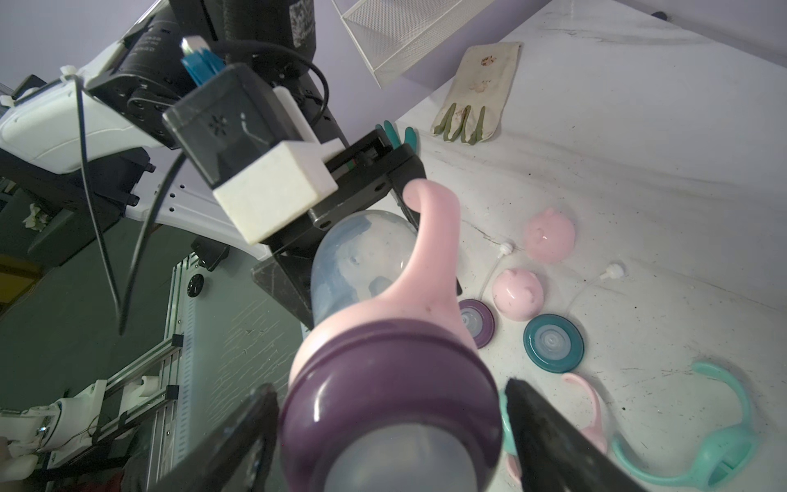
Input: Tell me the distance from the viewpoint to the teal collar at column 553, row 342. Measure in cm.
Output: 34.5
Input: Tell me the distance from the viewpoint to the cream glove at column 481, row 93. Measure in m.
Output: 0.585
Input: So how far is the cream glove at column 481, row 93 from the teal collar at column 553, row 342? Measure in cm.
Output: 47.4
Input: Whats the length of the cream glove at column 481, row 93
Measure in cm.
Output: 23.6
